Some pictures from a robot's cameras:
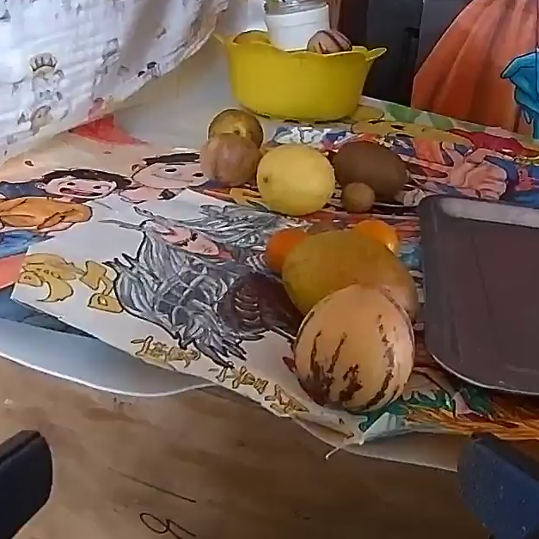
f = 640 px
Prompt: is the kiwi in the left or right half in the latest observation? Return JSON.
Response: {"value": "right"}

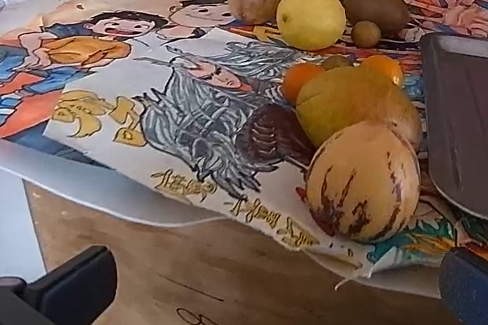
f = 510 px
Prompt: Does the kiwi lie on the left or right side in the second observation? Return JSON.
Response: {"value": "right"}

